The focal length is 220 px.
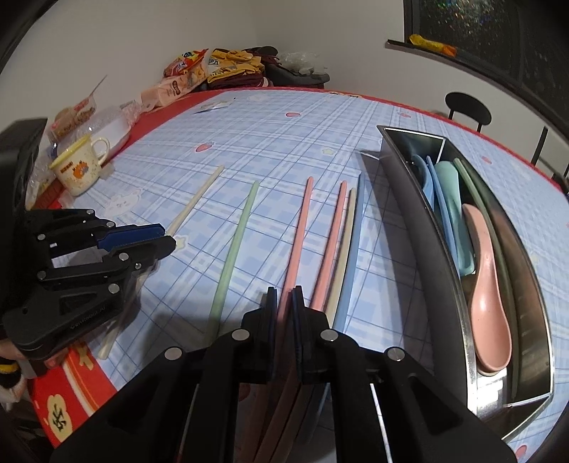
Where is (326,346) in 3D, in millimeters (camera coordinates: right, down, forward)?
(17, 41, 74)

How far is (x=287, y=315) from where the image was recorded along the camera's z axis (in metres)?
0.13

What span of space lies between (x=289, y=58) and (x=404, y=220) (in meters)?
1.05

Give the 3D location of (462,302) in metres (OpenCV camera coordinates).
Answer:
(0.087, 0.032, 0.076)

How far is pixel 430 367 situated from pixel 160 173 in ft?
1.12

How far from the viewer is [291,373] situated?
0.10 metres

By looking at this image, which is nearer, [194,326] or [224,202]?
[194,326]

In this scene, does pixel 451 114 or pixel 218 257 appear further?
pixel 451 114

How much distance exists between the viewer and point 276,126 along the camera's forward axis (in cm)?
30.5

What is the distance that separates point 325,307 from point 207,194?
15.6 centimetres

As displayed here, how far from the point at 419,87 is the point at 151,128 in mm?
1206

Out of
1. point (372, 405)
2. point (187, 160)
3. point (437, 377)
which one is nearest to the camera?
point (372, 405)

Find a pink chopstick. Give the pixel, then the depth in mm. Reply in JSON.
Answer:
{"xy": [302, 221], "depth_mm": 172}

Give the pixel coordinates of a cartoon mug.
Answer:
(80, 167)

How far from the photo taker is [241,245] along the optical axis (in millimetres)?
163

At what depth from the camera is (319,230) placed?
6.53 inches

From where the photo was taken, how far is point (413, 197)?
13.6 cm

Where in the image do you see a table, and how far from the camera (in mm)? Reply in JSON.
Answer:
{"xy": [249, 118], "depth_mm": 343}

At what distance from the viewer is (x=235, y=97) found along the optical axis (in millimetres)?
468

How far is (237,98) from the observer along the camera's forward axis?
0.45 metres
